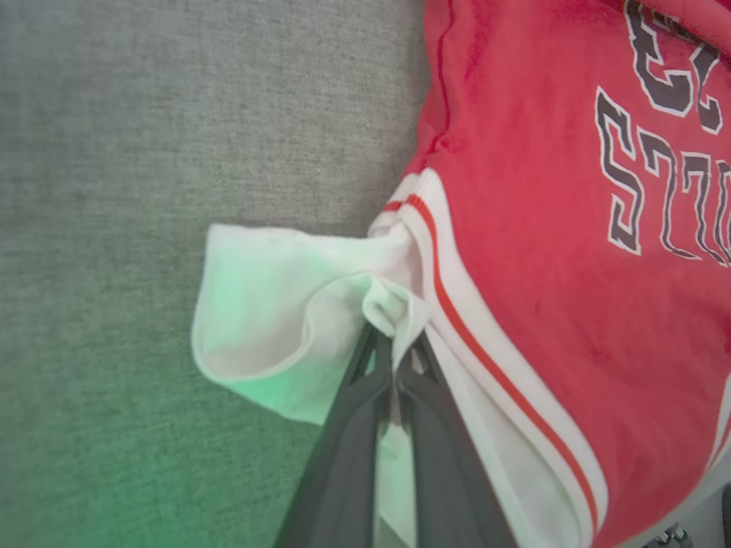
> Tell me the distance from the viewpoint to the bunched white sleeve seen at (264, 304). (in m) Reply in plain English.
0.098 meters from the camera.
> Tell me the distance from the viewpoint to the spot at (729, 224). (in m) Reply in plain English.
0.200 meters from the camera.
> Tell me the distance from the viewpoint to the spot at (499, 52). (in m) Reply in plain English.
0.129 meters from the camera.
> Tell me the distance from the viewpoint to the spot at (226, 184). (in m) Reply in plain English.
0.102 meters from the camera.
> Tell me the distance from the viewpoint to the spot at (714, 253). (in m) Reply in plain English.
0.191 meters from the camera.
> Tell me the distance from the viewpoint to the spot at (180, 187). (in m) Reply in plain English.
0.099 meters from the camera.
> If I'm looking through this camera, how far away is the spot at (349, 33) (m)? Reply in plain English.
Approximately 0.118 meters.
